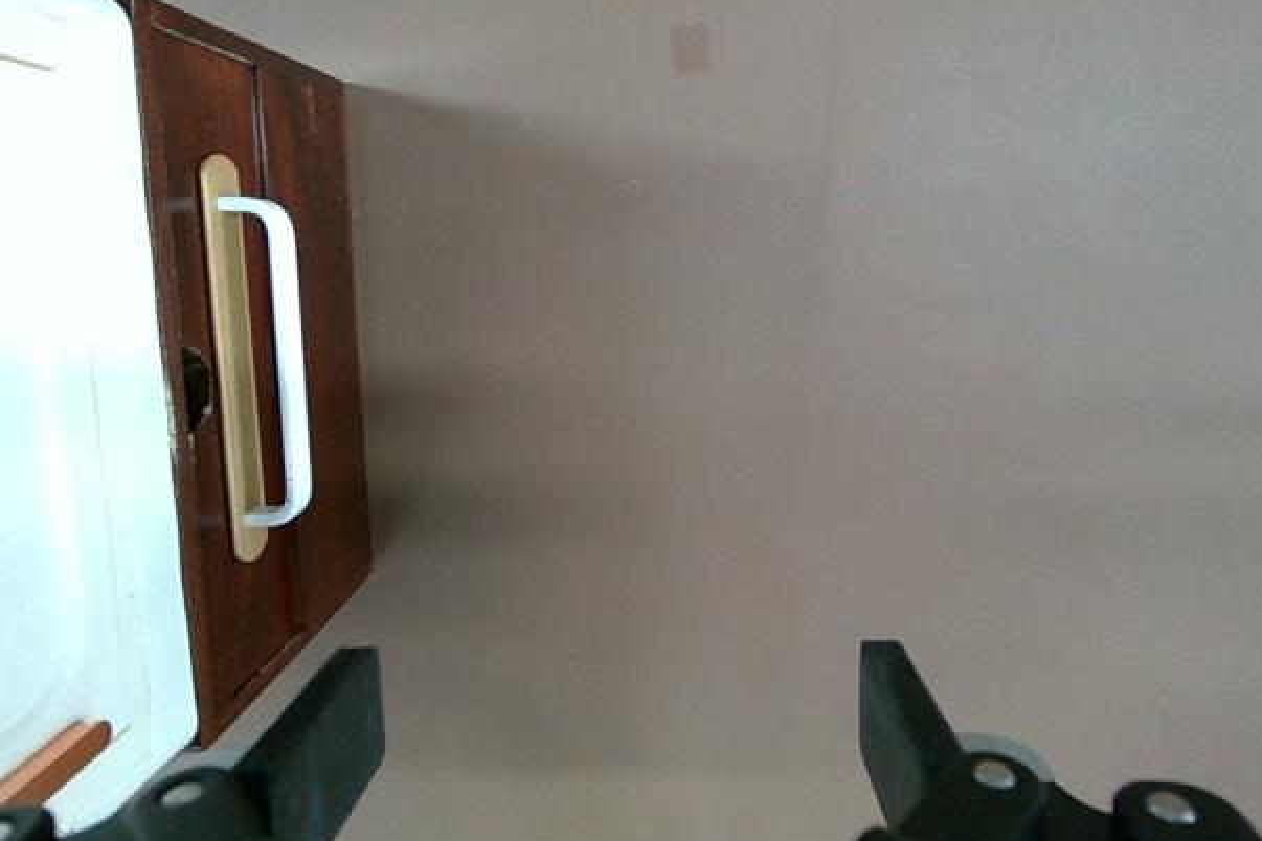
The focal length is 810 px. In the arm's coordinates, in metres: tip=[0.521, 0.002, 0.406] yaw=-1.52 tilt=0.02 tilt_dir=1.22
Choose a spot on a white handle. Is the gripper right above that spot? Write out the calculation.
White handle: at (277, 220)
Where the gripper would land: (665, 343)
Offset right in the image ≈ -0.186 m
Offset up in the image ≈ 0.085 m
Image right, in the arm's axes = (cos(yaw), sin(yaw)) = (cos(-1.52), sin(-1.52)) = (0.051, -0.999)
Image up, in the arm's axes = (-sin(yaw), cos(yaw)) = (0.999, 0.051)
Move = offset right · image right + offset up · image up = -0.186 · (0.051, -0.999) + 0.085 · (0.999, 0.051) = (0.075, 0.190) m
Goal = tip + move = (0.521, 0.002) + (0.075, 0.190) = (0.596, 0.192) m
Distance to move = √(0.075² + 0.190²) = 0.204 m
Lined up (within 0.02 m)? 0.204 ≥ 0.02, so no
